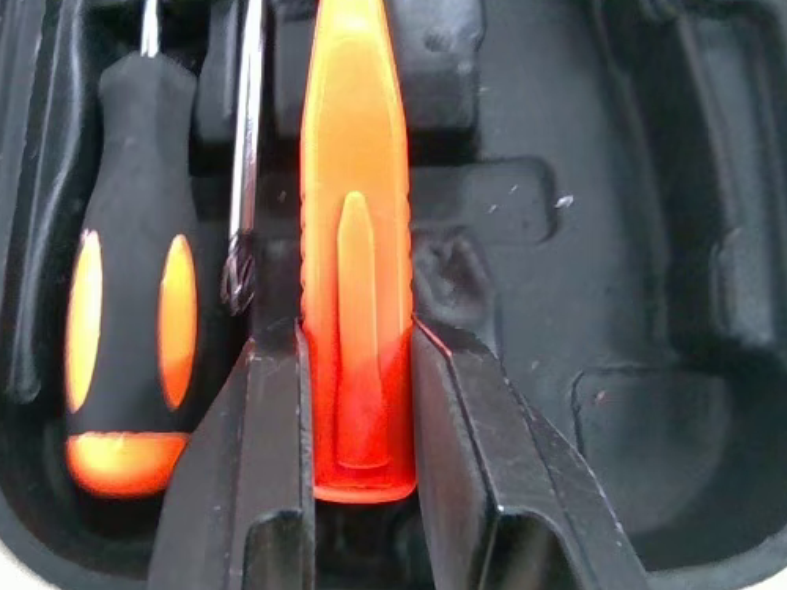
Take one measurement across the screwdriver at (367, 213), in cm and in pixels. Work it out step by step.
Actual size ~ 1.6 cm
Edges: (302, 215), (408, 213)
Size in pixels = sqrt((408 - 302)**2 + (215 - 213)**2) = 106 px
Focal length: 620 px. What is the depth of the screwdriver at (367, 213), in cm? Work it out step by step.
Depth = focal length * actual size / size in pixels = 620 * 1.6 / 106 = 9.4 cm
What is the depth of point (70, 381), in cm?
10.3
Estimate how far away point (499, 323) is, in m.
0.113
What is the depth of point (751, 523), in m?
0.095
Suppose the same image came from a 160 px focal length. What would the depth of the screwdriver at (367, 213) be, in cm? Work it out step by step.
Depth = focal length * actual size / size in pixels = 160 * 1.6 / 106 = 2.4 cm
